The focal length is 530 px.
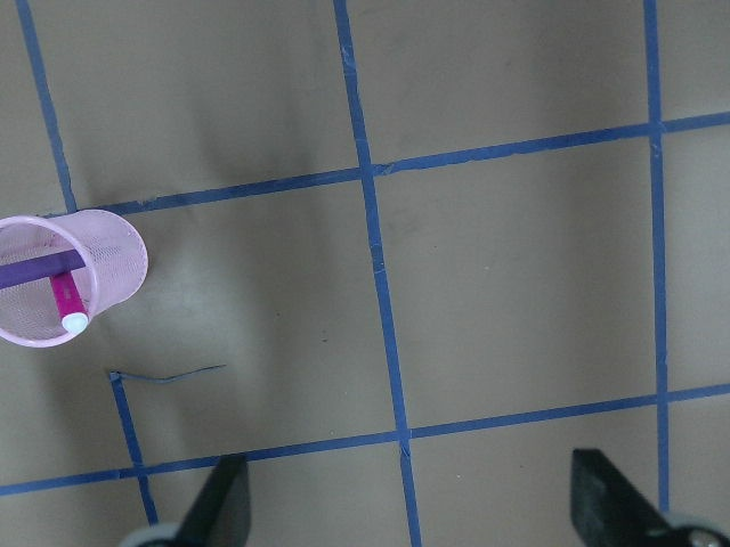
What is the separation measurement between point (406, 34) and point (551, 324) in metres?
0.272

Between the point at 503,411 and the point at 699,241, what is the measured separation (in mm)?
225

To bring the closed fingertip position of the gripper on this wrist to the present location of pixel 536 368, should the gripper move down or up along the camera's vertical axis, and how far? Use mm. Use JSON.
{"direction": "down", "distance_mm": 28}

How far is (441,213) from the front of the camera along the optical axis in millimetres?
446

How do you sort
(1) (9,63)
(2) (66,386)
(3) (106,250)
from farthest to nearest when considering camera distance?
(2) (66,386), (1) (9,63), (3) (106,250)

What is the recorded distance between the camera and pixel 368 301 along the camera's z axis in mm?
462

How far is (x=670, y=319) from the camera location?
467 mm

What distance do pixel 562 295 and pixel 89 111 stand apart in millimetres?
422

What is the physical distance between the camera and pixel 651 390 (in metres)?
0.481

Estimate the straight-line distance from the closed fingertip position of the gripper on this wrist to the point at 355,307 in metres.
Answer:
0.304

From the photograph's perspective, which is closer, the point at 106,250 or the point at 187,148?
the point at 106,250

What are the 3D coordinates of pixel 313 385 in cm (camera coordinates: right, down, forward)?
(-4.9, 10.1, 47.8)

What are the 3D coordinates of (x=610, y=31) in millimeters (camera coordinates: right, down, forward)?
(192, -191, 417)

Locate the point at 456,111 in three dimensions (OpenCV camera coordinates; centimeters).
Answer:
(7.2, -13.1, 42.8)

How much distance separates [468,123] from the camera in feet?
1.412

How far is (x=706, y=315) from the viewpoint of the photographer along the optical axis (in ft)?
1.531

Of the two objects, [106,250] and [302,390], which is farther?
[302,390]

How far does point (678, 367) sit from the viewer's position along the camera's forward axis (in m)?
0.477

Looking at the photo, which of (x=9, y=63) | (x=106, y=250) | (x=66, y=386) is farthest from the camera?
(x=66, y=386)

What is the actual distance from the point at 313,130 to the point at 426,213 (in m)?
0.115

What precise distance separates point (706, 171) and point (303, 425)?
0.411 metres

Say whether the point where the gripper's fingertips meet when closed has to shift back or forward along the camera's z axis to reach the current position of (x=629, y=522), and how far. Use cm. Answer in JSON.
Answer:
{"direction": "back", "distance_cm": 4.7}

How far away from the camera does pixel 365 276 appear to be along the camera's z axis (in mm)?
457

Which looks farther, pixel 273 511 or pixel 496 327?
pixel 273 511

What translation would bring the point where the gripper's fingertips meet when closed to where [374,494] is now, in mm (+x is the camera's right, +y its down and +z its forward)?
(-5, 151, 341)

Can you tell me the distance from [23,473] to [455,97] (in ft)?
1.696

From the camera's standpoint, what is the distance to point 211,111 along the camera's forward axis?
1.399 ft
